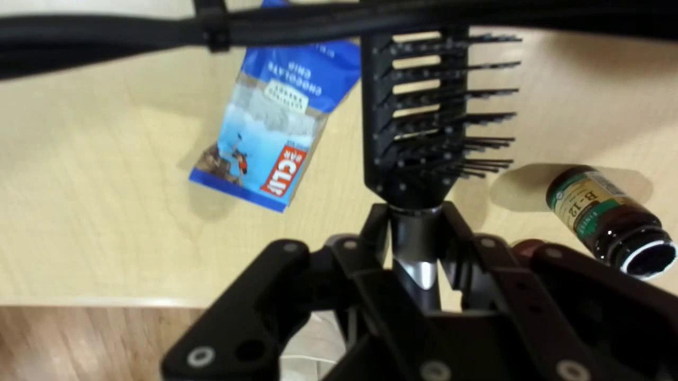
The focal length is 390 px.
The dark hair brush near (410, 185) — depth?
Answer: ~14.5cm.
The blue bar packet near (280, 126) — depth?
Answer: ~26.8cm.
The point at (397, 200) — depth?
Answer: ~14.7cm.
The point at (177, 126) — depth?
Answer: ~27.7cm.
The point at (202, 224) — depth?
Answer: ~33.0cm.
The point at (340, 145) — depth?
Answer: ~29.2cm.
